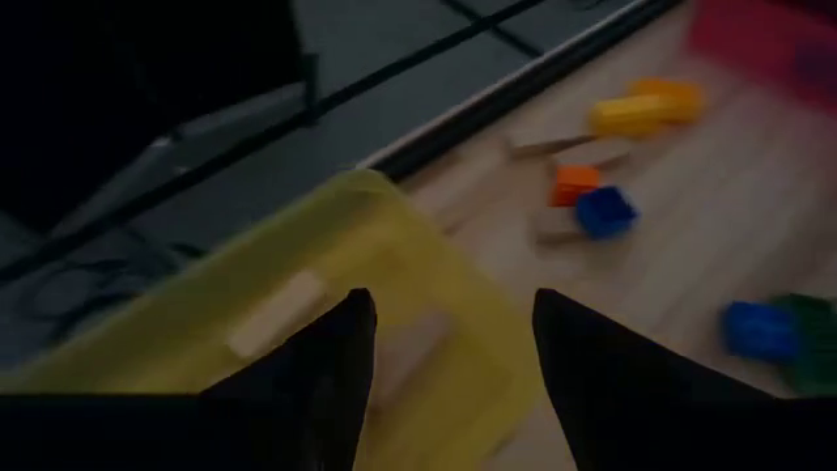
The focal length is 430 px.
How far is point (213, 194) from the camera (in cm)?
144.1
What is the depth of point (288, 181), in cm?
147.2
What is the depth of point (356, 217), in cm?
32.0
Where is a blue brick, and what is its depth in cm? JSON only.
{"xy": [760, 329], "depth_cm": 27.8}
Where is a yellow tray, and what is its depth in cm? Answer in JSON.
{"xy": [353, 234], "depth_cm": 32.7}
